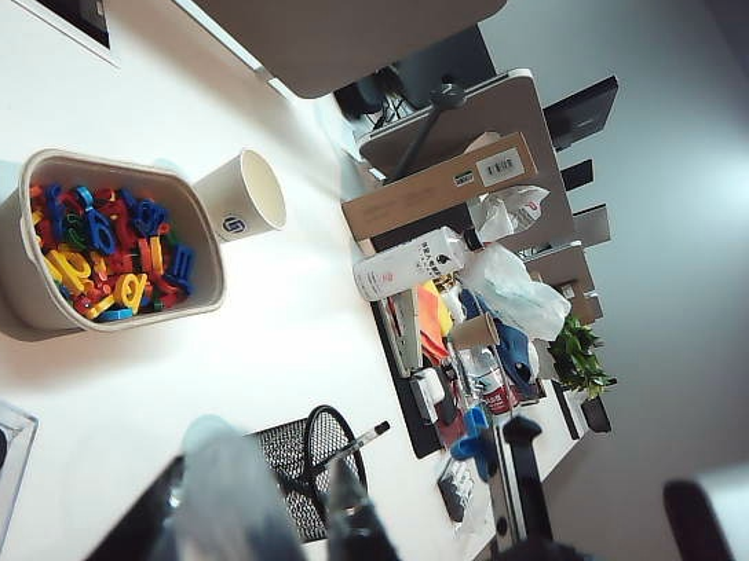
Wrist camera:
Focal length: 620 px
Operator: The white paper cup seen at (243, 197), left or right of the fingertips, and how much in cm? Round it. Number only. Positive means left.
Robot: +6
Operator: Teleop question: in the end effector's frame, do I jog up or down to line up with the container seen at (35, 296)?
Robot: down
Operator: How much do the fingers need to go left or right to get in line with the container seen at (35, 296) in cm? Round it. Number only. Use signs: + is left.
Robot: +15
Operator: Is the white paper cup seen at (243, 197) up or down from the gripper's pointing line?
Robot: down
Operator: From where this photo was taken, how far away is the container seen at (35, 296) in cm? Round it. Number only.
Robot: 34
